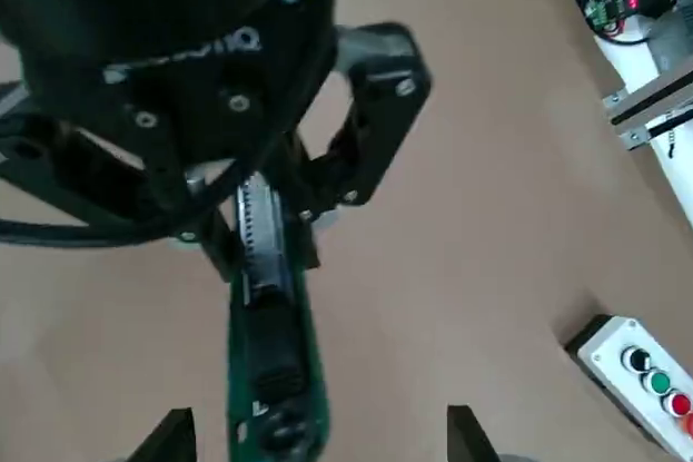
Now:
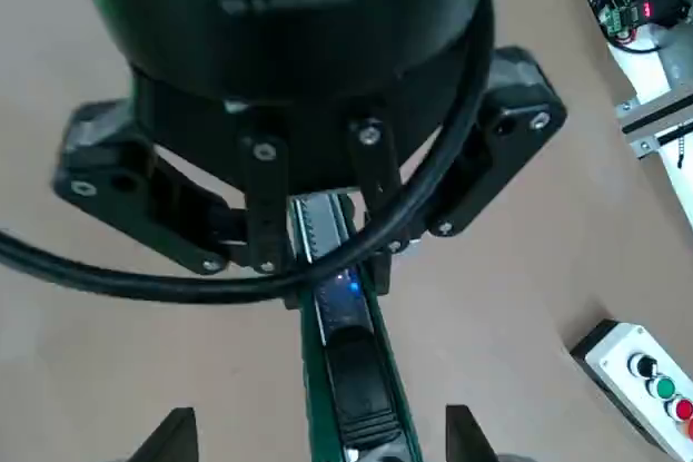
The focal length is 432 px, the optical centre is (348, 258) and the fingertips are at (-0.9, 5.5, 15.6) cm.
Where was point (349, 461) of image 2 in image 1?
[256, 413]
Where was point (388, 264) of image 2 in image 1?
[309, 235]
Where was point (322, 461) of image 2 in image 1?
[236, 416]
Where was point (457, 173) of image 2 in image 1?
[353, 141]
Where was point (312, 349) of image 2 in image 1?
[235, 313]
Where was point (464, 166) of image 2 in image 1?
[358, 135]
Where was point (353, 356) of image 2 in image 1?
[270, 319]
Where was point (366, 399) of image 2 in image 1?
[274, 357]
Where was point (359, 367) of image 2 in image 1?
[274, 329]
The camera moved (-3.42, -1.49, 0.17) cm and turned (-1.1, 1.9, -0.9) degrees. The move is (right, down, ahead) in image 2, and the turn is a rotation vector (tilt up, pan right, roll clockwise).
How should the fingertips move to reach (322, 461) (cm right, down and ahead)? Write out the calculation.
Match in image 1: (236, 416)
Lens distortion: small
Without the rotation = (236, 416) rotated by (1.1, -1.9, 0.9) degrees = (219, 406)
Disparity in x = 219 − 322 = -103 px
Pixels from centre = 219 − 348 = -129 px
Depth = (focal length × move right − pixels from centre × move ahead) / disparity = (432 × (-3.42) − (-129) × 0.17) / (-103) = (-1477.44 − (-21.93)) / (-103) = -1455.51 / (-103) = 14.1 cm
Right of the camera = (x − centre x) × depth / focal length = (322 − 348) × 14.1 / 432 = -0.8 cm
Down from the camera = (y − centre y) × depth / focal length = (461 − 258) × 14.1 / 432 = 6.6 cm
From the fingertips = (right, down, depth) − fingertips = (-0.8, 6.6, 14.1) − (-0.9, 5.5, 15.6) = (0.1, 1.1, -1.5) cm
If I closed now, would that point be between the fingertips? maybe
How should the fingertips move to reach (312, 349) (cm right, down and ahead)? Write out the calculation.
Match in image 1: (235, 313)
Lens distortion: small
Without the rotation = (235, 313) rotated by (1.1, -1.9, 0.9) degrees = (219, 303)
Disparity in x = 219 − 312 = -93 px
Pixels from centre = 219 − 348 = -129 px
Depth = (focal length × move right − pixels from centre × move ahead) / disparity = (432 × (-3.42) − (-129) × 0.17) / (-93) = (-1477.44 − (-21.93)) / (-93) = -1455.51 / (-93) = 15.7 cm
Right of the camera = (x − centre x) × depth / focal length = (312 − 348) × 15.7 / 432 = -1.3 cm
Down from the camera = (y − centre y) × depth / focal length = (349 − 258) × 15.7 / 432 = 3.3 cm
From the fingertips = (right, down, depth) − fingertips = (-1.3, 3.3, 15.7) − (-0.9, 5.5, 15.6) = (-0.4, -2.2, 0.1) cm
If I closed now, would that point be between the fingertips? no
